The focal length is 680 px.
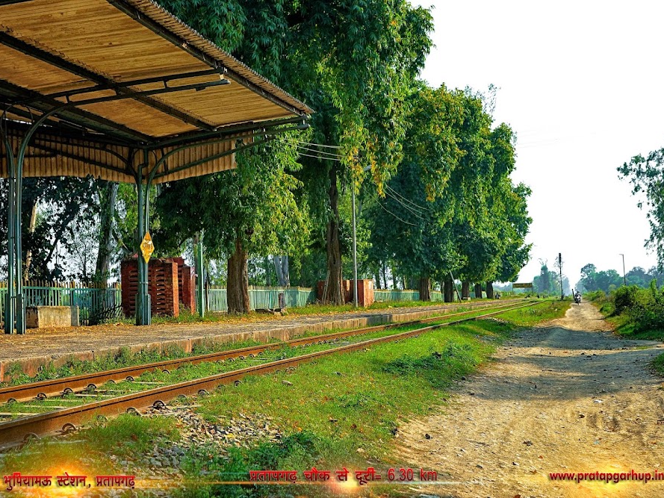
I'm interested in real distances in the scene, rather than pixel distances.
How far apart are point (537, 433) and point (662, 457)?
59.0 inches

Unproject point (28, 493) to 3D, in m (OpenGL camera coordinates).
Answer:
(-1.82, -1.47, -4.10)

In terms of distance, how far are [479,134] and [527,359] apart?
1307 inches

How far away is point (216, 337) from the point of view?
1527cm

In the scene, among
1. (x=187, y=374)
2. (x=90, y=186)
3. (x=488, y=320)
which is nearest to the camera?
(x=187, y=374)

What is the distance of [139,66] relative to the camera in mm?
13789

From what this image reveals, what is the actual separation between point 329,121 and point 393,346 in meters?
19.4

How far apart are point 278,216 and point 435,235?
24931 millimetres

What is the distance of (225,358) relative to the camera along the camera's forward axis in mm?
12520

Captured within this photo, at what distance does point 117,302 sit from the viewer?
2632 centimetres

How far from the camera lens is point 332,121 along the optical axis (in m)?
32.6

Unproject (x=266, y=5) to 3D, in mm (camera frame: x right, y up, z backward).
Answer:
(-1927, 7141, -19965)

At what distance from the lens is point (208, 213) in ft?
81.9

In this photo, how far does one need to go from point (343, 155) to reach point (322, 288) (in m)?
18.5

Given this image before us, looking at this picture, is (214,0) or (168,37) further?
(214,0)

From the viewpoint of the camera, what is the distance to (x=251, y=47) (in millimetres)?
19483

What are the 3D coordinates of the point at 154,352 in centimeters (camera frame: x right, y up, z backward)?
(-340, -199, -1304)

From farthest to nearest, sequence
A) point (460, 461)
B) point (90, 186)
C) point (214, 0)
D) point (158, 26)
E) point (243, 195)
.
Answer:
point (90, 186) > point (243, 195) > point (214, 0) > point (158, 26) > point (460, 461)

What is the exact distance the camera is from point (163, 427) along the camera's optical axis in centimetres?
585

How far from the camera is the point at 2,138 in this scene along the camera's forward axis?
1619cm

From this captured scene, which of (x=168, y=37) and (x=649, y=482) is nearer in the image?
(x=649, y=482)

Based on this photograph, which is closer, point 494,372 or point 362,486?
point 362,486

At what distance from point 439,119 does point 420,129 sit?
1122 millimetres
